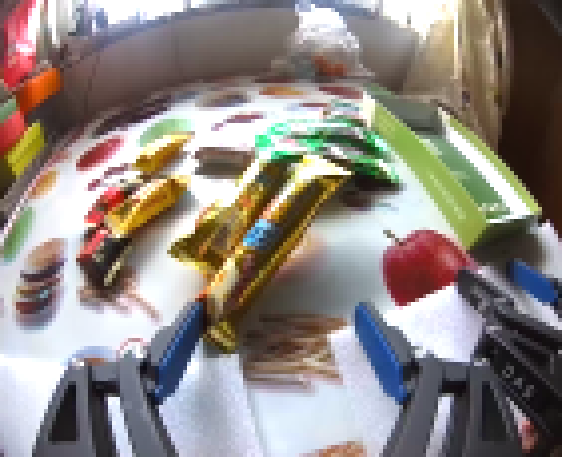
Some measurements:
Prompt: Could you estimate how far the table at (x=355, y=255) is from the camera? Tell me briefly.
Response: Around 14.9 centimeters.

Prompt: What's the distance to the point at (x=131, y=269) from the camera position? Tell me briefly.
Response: 14.0 centimeters, roughly.

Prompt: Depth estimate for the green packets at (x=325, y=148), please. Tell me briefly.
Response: Roughly 19.6 centimeters from the viewpoint.

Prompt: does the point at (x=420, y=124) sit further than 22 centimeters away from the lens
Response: yes

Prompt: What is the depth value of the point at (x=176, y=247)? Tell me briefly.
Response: 13.0 centimeters, roughly.

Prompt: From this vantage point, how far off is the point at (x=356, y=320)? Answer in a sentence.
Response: The depth is 10.9 centimeters.

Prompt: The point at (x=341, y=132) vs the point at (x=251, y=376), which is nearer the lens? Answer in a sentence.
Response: Pretty sure it's the point at (x=251, y=376).

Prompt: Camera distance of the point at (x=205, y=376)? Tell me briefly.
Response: 9.6 centimeters, roughly.

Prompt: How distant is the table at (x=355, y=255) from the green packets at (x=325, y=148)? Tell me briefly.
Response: About 10.1 centimeters apart.

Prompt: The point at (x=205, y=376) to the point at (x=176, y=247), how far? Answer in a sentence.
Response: That's roughly 7.5 centimeters.

